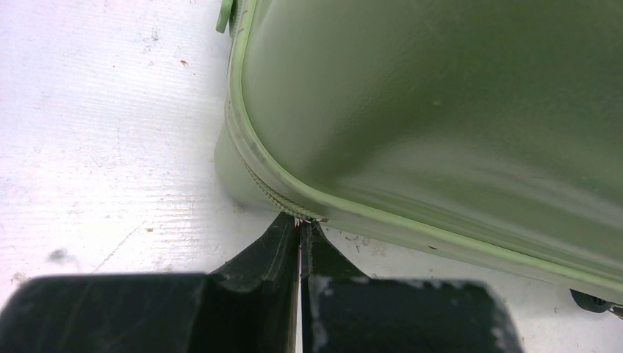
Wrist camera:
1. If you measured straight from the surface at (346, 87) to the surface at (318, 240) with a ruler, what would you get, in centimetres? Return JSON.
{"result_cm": 5.1}
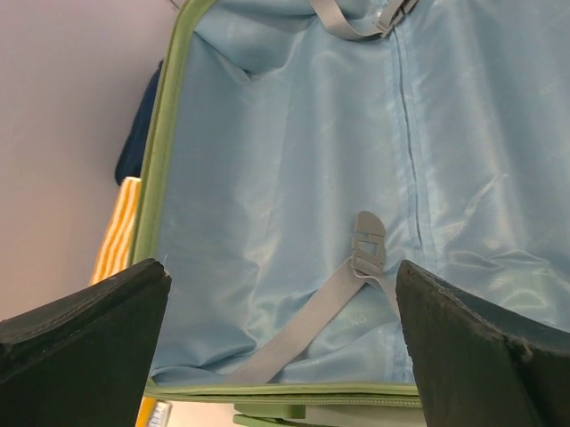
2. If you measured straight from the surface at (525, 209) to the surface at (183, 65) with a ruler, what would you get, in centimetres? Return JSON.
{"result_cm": 35.4}
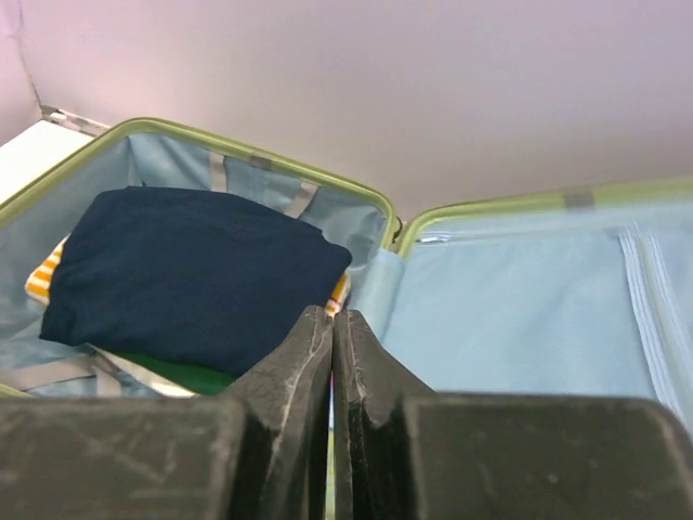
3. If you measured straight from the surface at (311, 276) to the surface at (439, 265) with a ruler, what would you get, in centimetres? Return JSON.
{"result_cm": 15.7}
